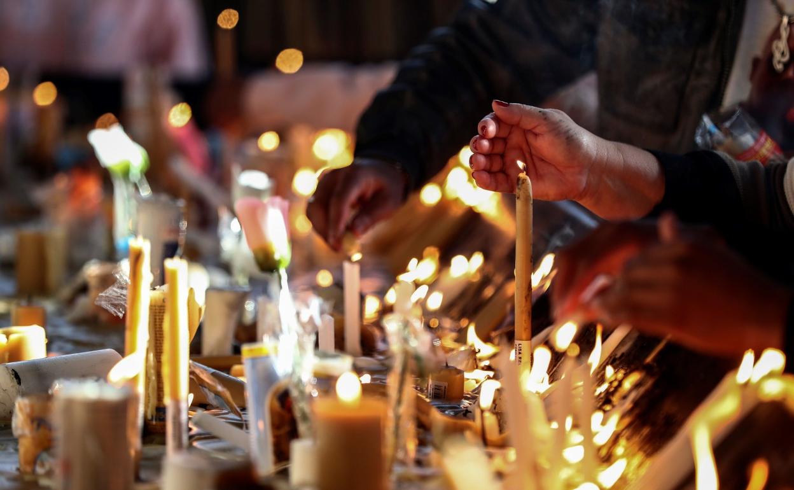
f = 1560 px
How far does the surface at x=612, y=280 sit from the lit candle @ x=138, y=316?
Roughly 34.5 cm

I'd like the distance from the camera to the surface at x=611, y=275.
Roughly 98.5 cm

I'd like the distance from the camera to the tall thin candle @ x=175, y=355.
Roughly 105.8 cm

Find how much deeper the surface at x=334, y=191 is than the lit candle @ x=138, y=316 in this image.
Roughly 49.5 cm

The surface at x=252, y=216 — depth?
Roughly 116.4 cm

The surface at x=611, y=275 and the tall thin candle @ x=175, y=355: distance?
Roughly 29.9 cm

